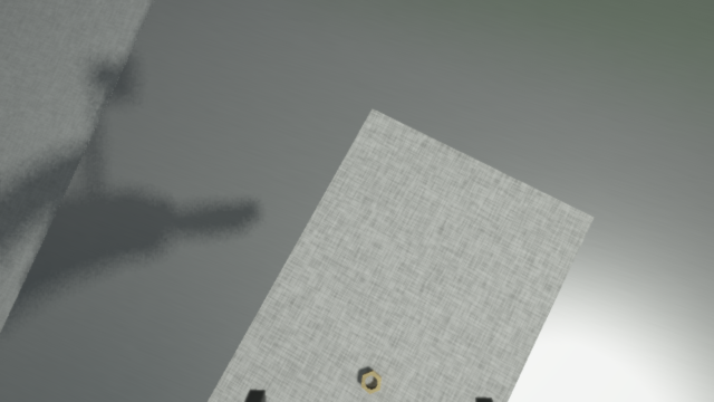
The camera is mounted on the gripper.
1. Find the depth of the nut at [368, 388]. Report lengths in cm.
approximately 44.4 cm
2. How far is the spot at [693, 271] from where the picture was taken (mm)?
approximately 452 mm
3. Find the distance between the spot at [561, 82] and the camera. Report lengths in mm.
approximately 497 mm
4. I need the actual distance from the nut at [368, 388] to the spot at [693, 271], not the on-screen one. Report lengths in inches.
approximately 13.9 in
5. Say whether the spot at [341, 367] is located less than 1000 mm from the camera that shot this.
yes
